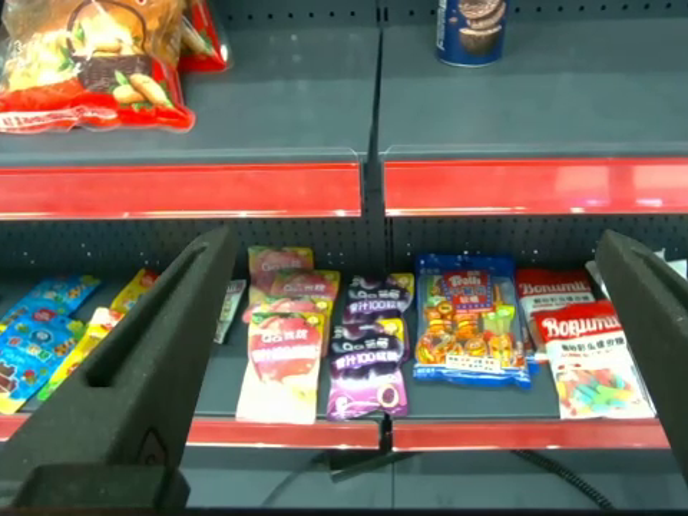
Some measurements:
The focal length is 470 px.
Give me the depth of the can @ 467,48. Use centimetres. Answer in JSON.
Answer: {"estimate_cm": 44.7}
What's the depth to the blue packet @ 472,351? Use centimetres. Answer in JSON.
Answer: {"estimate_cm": 65.9}
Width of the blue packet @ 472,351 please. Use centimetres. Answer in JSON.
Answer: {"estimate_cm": 14.5}
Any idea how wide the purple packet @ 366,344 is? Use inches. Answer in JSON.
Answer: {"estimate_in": 3.7}
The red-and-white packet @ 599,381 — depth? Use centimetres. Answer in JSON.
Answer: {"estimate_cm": 63.7}
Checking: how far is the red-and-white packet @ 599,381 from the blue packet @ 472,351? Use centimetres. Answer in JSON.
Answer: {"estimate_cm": 17.4}
